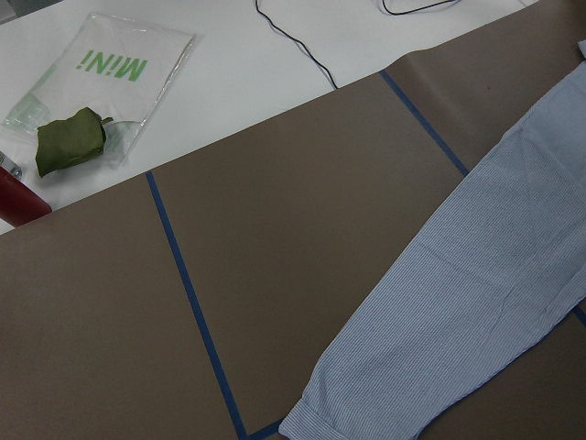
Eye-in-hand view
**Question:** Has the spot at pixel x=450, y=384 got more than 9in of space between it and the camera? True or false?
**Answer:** true

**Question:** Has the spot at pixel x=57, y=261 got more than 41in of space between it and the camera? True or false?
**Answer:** false

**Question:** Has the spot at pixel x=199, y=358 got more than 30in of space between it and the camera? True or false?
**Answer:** false

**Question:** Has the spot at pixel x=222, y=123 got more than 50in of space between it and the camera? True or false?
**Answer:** false

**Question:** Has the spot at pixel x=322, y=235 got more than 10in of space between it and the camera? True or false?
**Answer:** true

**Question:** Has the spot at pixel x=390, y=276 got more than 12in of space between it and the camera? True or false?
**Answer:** true

